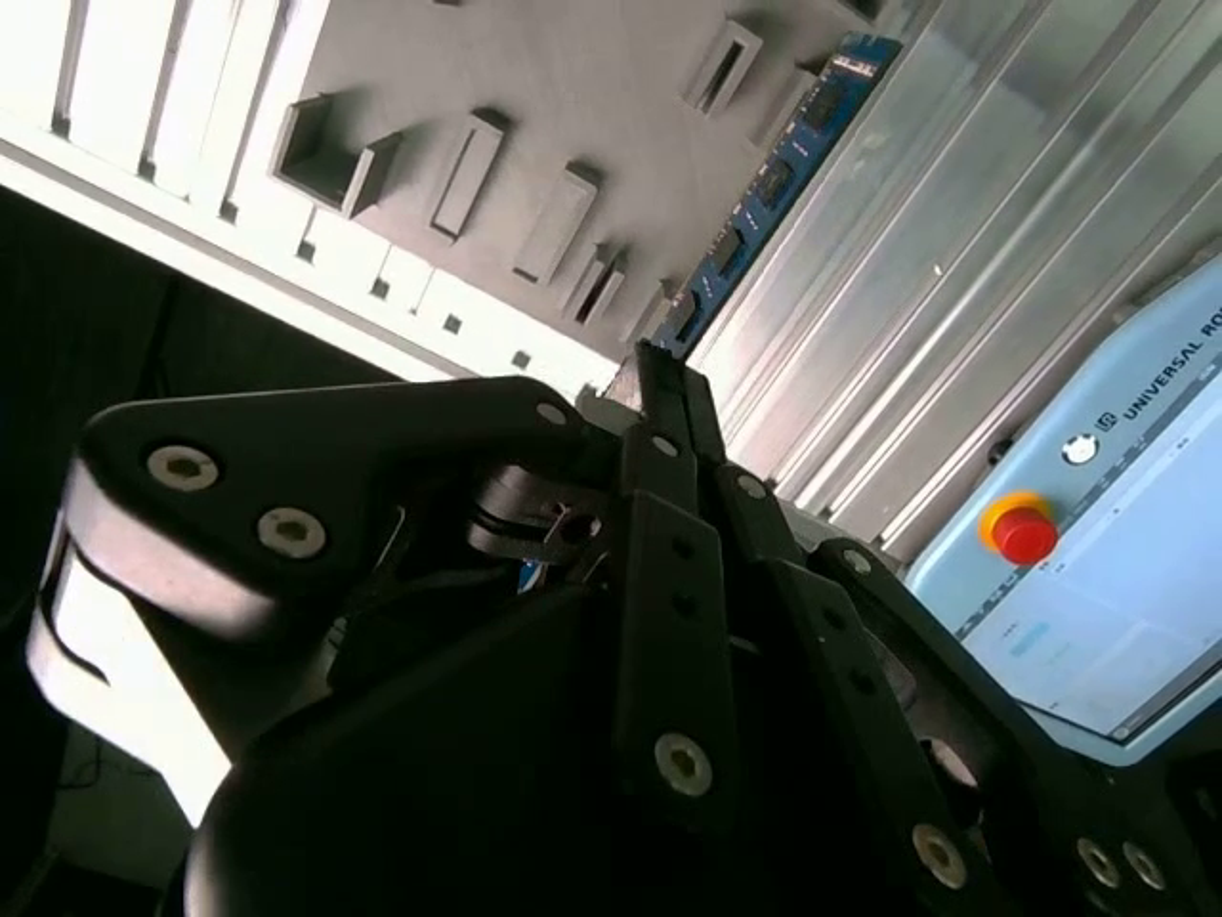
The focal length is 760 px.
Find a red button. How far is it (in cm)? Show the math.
Location: (1024, 533)
Edge pixels: (1025, 509), (1025, 564)
Span in the image = 564 - 509 = 55 px
True span ~ 2.9 cm
Depth = focal length * true span / span in the image = 760 * 2.9 / 55 = 40.1 cm
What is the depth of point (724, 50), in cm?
29.9
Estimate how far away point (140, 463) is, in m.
0.073
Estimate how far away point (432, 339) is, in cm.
39.6
